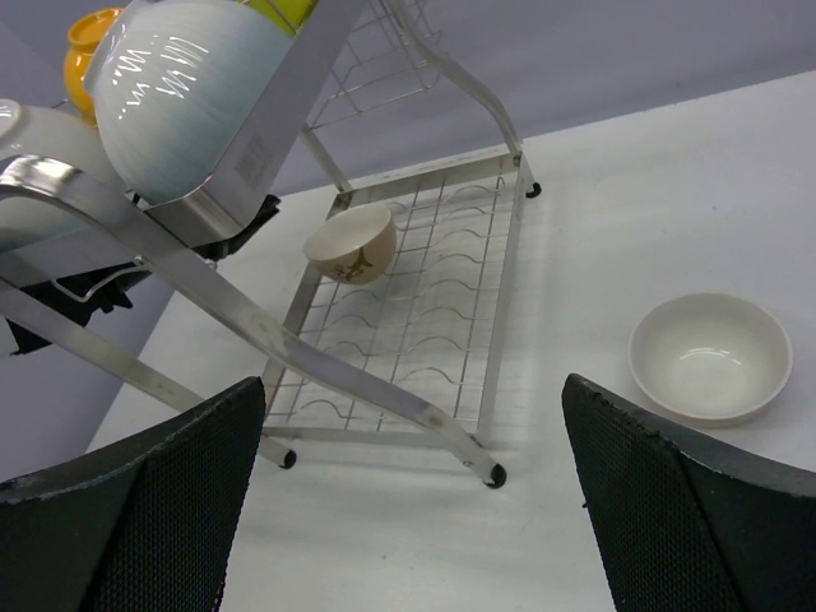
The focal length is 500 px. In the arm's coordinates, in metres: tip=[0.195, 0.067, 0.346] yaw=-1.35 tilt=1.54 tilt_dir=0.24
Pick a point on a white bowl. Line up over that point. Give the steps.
White bowl: pixel (709, 353)
Where the gripper would land: (611, 575)
Error right in the image ≈ 0.124 m
Error up in the image ≈ 0.168 m
Image right, in the arm's axes = (cos(yaw), sin(yaw)) = (cos(-1.35), sin(-1.35)) = (0.219, -0.976)
Image up, in the arm's axes = (-sin(yaw), cos(yaw)) = (0.976, 0.219)
Move = error right * image right + error up * image up = 0.124 * (0.219, -0.976) + 0.168 * (0.976, 0.219) = (0.191, -0.084) m
Goal = tip + move = (0.195, 0.067) + (0.191, -0.084) = (0.386, -0.017) m
Length of the move = sqrt(0.191^2 + (-0.084)^2) = 0.209 m
Lined up already (within 0.02 m)? 0.209 >= 0.02, so no
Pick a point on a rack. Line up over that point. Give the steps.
Rack: pixel (154, 236)
Where the gripper would land: (611, 575)
Error right in the image ≈ -0.135 m
Error up in the image ≈ 0.103 m
Image right, in the arm's axes = (cos(yaw), sin(yaw)) = (cos(-1.35), sin(-1.35)) = (0.219, -0.976)
Image up, in the arm's axes = (-sin(yaw), cos(yaw)) = (0.976, 0.219)
Move = error right * image right + error up * image up = -0.135 * (0.219, -0.976) + 0.103 * (0.976, 0.219) = (0.071, 0.154) m
Goal = tip + move = (0.195, 0.067) + (0.071, 0.154) = (0.266, 0.221) m
Length of the move = sqrt(0.071^2 + 0.154^2) = 0.170 m
Lined up already (within 0.02 m)? 0.170 >= 0.02, so no
